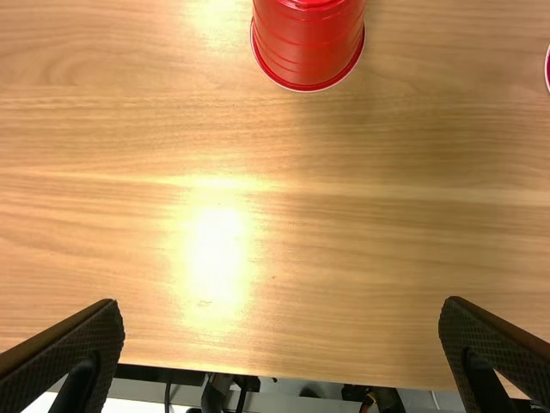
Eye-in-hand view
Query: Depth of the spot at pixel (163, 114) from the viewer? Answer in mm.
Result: 299
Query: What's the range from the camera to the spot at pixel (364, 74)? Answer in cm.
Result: 28.6
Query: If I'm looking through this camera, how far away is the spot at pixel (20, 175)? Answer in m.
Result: 0.312
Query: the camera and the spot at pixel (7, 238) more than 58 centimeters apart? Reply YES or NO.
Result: NO.
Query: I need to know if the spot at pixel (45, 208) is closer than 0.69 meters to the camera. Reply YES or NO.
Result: YES.
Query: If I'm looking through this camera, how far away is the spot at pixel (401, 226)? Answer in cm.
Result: 29.7
